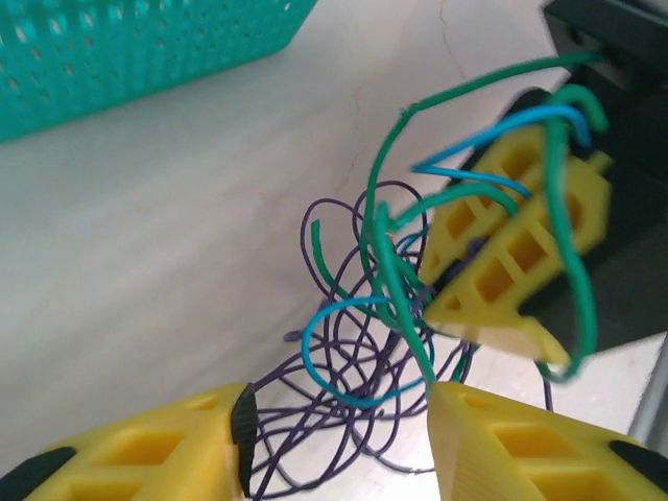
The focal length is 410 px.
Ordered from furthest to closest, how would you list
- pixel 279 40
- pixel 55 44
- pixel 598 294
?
pixel 279 40
pixel 55 44
pixel 598 294

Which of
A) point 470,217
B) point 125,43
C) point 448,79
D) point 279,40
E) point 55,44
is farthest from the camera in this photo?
point 448,79

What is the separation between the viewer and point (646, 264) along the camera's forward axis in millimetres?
84

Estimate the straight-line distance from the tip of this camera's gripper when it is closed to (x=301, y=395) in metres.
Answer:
0.103

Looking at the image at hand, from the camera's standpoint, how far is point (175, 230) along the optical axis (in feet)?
0.668

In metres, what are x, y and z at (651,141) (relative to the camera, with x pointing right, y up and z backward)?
(0.065, 0.022, -0.083)

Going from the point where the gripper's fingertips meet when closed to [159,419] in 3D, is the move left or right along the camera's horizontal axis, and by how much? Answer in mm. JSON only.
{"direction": "left", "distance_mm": 33}

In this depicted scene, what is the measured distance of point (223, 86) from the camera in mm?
249

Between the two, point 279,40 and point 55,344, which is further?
point 279,40

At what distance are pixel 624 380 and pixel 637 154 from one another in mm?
226

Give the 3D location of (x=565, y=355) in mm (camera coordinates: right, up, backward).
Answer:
(61, -28, -108)

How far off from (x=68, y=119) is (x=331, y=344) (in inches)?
6.75

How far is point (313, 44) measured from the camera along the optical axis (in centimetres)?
28.9

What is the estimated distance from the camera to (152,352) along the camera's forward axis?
178 millimetres

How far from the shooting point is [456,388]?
85 millimetres

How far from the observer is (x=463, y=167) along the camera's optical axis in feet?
0.414

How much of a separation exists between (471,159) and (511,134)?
0.049ft

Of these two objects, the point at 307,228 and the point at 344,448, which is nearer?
the point at 344,448

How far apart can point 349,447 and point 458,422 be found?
13.0 centimetres

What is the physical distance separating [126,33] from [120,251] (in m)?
0.094

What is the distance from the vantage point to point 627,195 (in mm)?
84

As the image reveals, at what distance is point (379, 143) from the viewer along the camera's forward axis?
26.9 centimetres

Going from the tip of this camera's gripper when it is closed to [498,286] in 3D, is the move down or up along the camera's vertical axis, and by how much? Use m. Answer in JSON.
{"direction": "up", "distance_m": 0.025}

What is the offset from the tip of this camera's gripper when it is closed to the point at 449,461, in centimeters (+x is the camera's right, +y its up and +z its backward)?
(2.1, -0.6, 1.5)

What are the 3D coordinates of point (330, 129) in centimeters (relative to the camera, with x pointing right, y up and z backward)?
(-0.3, 7.6, -26.1)

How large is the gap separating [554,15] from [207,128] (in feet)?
0.590

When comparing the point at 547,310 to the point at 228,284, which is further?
the point at 228,284
